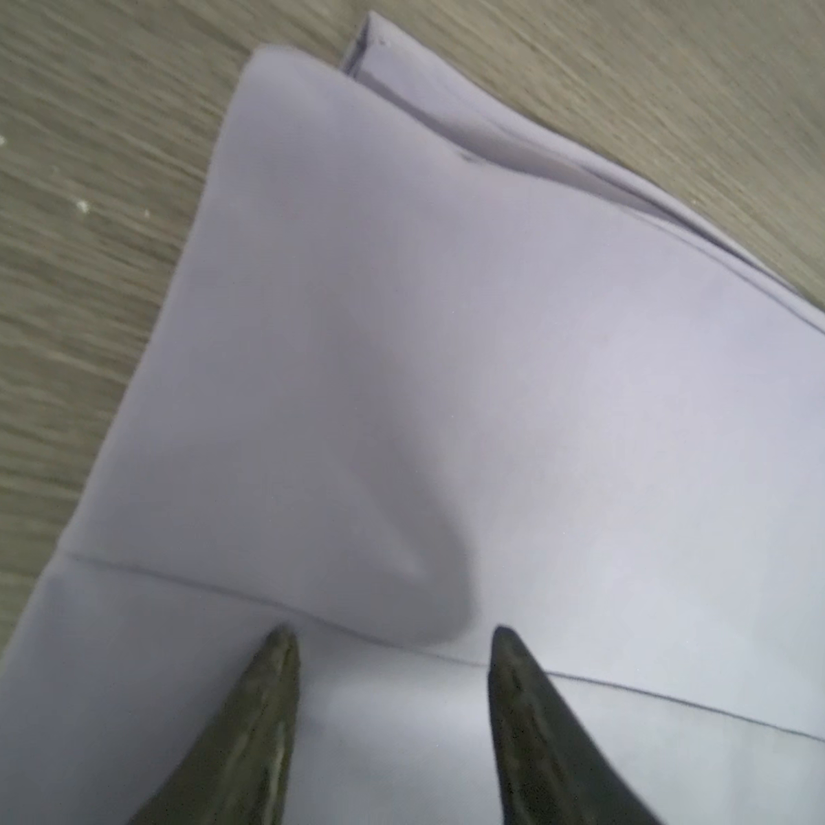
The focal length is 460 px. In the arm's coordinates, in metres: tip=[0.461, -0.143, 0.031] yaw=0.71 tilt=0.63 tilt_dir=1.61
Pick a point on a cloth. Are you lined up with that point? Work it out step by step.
Cloth: at (482, 402)
Spot straight below the gripper: (364, 635)
Offset right in the image: about 0.030 m
Offset up in the image: about 0.050 m
Image right, in the arm's axes = (cos(yaw), sin(yaw)) = (cos(0.71), sin(0.71)) = (0.758, 0.652)
Image up, in the arm's axes = (-sin(yaw), cos(yaw)) = (-0.652, 0.758)
Move = offset right * image right + offset up * image up = 0.030 * (0.758, 0.652) + 0.050 * (-0.652, 0.758) = (-0.010, 0.057) m
Goal = tip + move = (0.461, -0.143) + (-0.010, 0.057) = (0.451, -0.086) m
Distance to move = sqrt((-0.010)^2 + 0.057^2) = 0.058 m
Lined up (within 0.02 m)? 0.058 >= 0.02, so no
